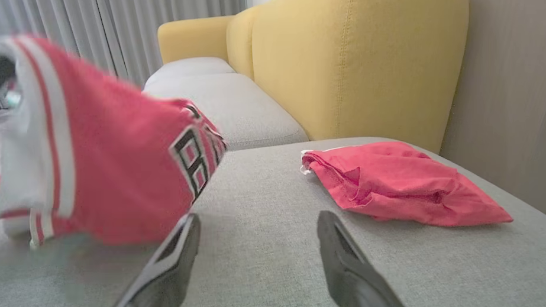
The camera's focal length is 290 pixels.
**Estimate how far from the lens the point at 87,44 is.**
326.5 centimetres.

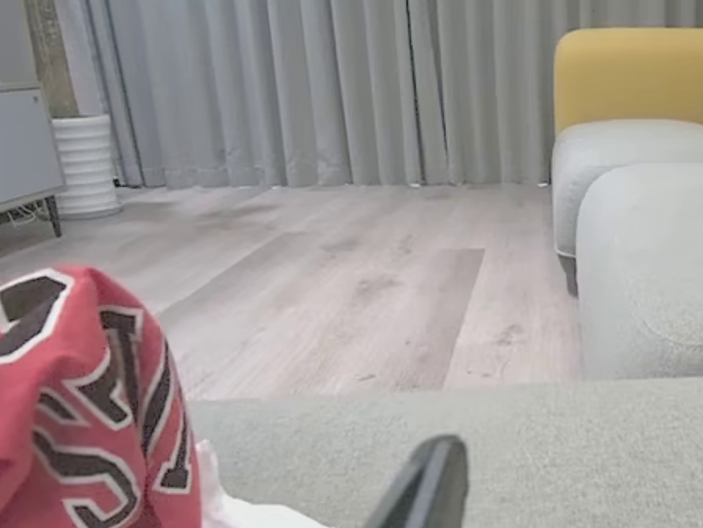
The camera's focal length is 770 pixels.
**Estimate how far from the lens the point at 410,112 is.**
381.0 centimetres.

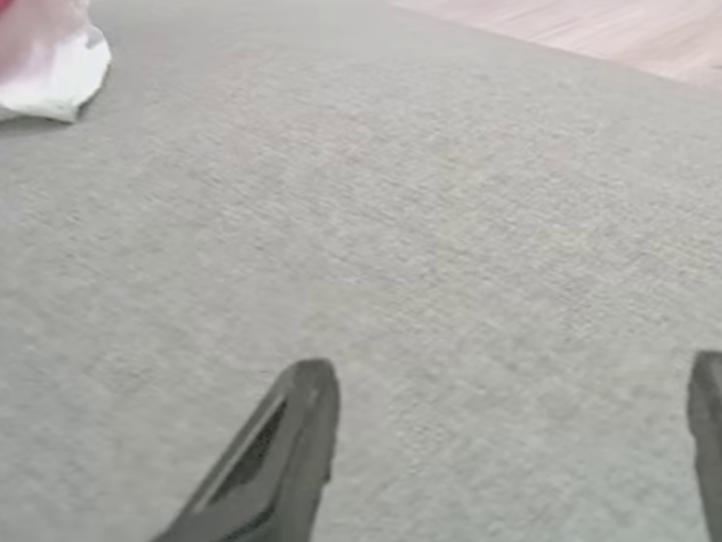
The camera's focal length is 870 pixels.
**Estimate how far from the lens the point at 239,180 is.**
29.3 centimetres.

